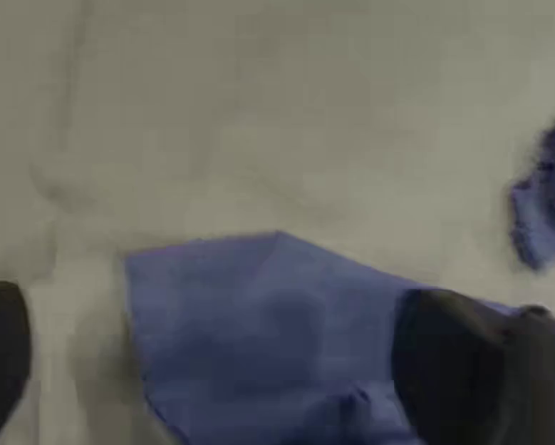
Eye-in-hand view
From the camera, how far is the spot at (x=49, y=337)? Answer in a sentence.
The camera is 12.1 centimetres from the spot at (x=49, y=337).

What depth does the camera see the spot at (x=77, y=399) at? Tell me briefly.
Roughly 12.0 centimetres from the viewpoint.

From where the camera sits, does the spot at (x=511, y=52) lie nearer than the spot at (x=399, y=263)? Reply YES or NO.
NO

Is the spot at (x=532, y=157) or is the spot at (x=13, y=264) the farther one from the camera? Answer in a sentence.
It would be the spot at (x=532, y=157).

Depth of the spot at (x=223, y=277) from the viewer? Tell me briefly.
Roughly 13.7 centimetres.

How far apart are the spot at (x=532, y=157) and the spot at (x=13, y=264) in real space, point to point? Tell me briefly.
Estimated: 25.0 centimetres.

